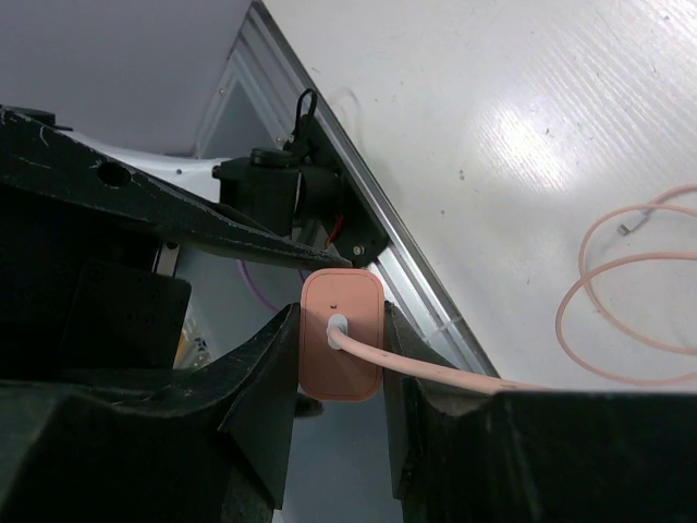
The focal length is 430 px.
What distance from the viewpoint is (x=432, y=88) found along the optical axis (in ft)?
1.35

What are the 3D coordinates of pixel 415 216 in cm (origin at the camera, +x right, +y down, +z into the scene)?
(6.0, -4.5, 44.5)

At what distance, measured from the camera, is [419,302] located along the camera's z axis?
1.489 ft

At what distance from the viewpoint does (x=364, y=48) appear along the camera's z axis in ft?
1.52

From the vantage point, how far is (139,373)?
144 mm

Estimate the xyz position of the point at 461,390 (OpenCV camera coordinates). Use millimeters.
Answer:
(18, 23, 76)

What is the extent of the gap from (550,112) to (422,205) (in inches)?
5.73

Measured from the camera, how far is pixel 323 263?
5.95 inches

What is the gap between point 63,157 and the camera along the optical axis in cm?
12.4

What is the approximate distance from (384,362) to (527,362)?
0.33 meters

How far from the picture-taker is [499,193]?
37.8 centimetres

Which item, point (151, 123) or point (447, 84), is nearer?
point (447, 84)

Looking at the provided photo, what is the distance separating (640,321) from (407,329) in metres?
0.28

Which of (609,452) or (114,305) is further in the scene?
(114,305)

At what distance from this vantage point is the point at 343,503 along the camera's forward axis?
7.6 cm

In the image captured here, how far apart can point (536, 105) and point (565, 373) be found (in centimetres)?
22.3

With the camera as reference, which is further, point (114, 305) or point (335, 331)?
point (114, 305)

